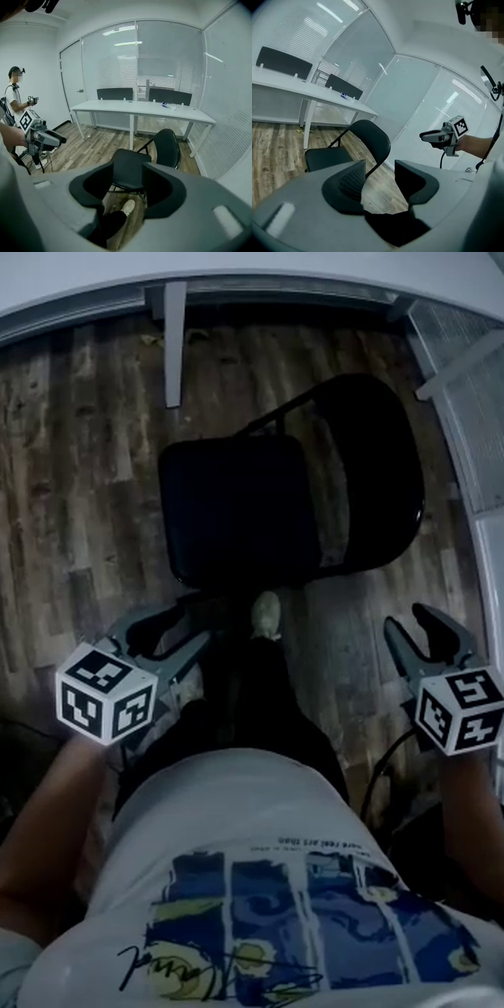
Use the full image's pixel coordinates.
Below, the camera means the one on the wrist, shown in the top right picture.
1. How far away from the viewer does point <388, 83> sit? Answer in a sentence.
The distance between the lens and point <388, 83> is 153 centimetres.
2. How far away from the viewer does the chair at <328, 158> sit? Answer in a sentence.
The distance between the lens and the chair at <328, 158> is 51 centimetres.
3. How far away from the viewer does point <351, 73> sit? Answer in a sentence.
The distance between the lens and point <351, 73> is 116 centimetres.
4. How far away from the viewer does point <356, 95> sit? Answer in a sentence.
The distance between the lens and point <356, 95> is 150 centimetres.
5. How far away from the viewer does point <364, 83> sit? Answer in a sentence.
The distance between the lens and point <364, 83> is 150 centimetres.
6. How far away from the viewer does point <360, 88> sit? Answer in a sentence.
The distance between the lens and point <360, 88> is 150 centimetres.
